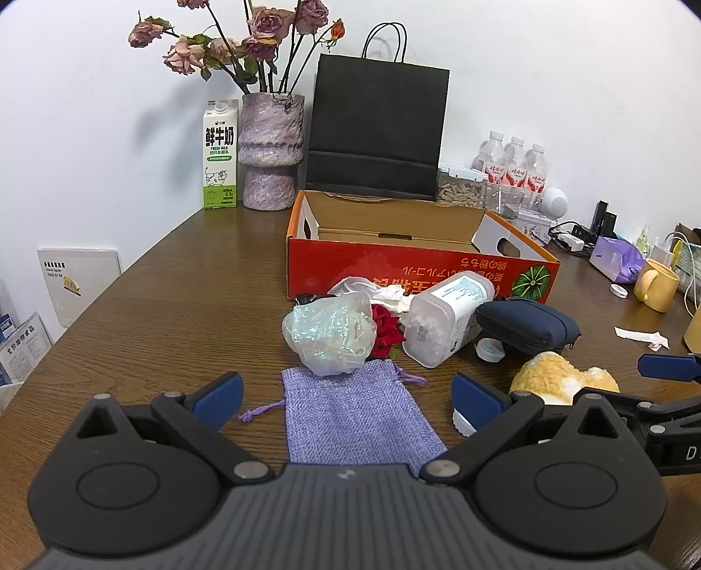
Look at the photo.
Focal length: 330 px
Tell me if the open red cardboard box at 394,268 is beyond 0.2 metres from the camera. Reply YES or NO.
YES.
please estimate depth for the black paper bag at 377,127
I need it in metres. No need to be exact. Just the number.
0.57
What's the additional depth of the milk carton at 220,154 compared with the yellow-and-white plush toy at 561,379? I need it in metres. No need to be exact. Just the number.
0.41
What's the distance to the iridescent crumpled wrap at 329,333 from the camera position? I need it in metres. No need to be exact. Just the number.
0.22
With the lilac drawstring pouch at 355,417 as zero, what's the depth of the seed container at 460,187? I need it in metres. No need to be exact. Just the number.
0.41
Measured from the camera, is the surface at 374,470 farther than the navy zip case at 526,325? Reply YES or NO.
NO.
